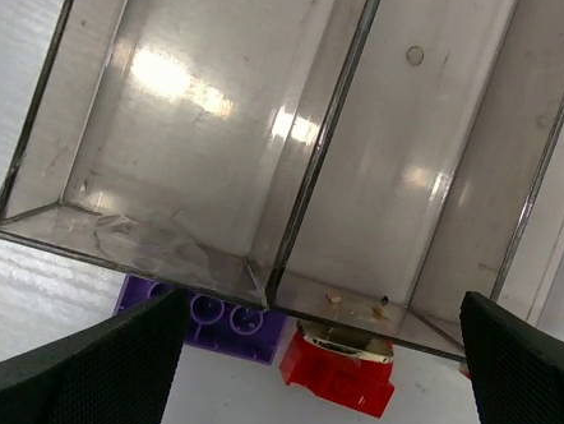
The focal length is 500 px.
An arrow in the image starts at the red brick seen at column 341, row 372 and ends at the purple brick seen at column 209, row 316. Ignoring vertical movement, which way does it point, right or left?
left
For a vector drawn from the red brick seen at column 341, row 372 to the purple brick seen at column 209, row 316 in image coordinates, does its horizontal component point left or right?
left
